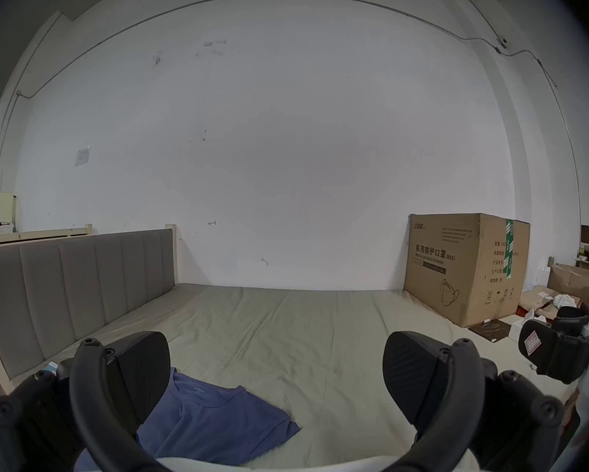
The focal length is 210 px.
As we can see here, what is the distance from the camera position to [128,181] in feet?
3.711

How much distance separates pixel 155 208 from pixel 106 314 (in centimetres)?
81.5

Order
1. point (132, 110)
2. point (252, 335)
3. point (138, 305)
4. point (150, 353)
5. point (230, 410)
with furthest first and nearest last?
point (132, 110) → point (138, 305) → point (252, 335) → point (230, 410) → point (150, 353)

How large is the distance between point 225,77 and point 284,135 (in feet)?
2.089

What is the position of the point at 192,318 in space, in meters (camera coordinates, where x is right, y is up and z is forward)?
(-0.408, -0.336, 0.732)

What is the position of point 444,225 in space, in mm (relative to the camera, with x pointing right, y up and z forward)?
(766, 56, 896)

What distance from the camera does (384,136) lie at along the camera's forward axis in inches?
46.93

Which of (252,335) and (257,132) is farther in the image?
(257,132)

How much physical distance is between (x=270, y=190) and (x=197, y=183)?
0.458 meters

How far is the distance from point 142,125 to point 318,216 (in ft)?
4.648

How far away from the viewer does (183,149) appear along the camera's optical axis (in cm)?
114.3

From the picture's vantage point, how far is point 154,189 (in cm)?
114.9

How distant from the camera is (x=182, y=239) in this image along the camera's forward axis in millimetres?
1183

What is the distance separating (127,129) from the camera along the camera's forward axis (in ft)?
3.597

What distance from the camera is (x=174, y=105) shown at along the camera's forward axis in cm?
111.3

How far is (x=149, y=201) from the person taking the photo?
1.152m

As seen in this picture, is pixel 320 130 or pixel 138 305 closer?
pixel 138 305
